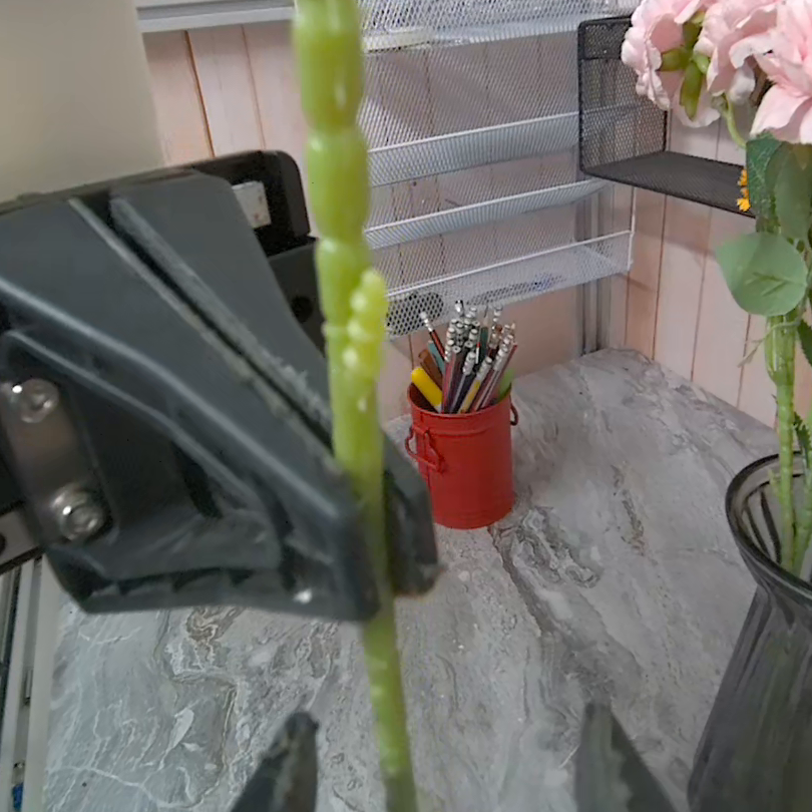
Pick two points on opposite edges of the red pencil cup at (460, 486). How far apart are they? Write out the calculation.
Actual size ≈ 11.0 cm
Opposite edges: (460, 528), (461, 413)
Size in pixels = √((461 − 460)² + (528 − 413)²) = 115 px
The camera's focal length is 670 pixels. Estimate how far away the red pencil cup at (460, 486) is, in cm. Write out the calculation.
Distance = focal length × actual size ÷ size in pixels = 670 × 11.0 ÷ 115 = 64.1 cm
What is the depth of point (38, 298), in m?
0.092
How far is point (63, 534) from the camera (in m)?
0.113
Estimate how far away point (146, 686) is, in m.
0.510
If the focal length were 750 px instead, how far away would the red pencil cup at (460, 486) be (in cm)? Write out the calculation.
Distance = focal length × actual size ÷ size in pixels = 750 × 11.0 ÷ 115 = 71.7 cm
